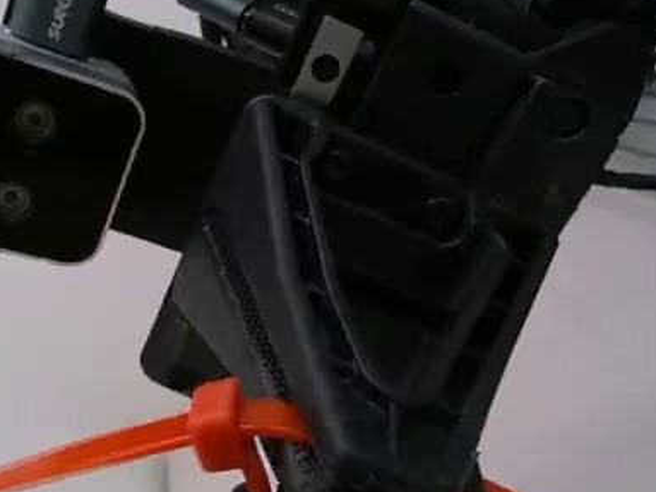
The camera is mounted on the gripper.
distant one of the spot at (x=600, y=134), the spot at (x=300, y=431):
The spot at (x=600, y=134).
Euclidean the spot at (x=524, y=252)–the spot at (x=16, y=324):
855 mm.
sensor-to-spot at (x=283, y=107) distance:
123 mm.
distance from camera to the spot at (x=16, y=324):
848 mm.
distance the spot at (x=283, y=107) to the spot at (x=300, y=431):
66 mm.
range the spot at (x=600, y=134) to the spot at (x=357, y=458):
96 mm.
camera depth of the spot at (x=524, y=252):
126 mm.
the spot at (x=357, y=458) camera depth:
71 mm.
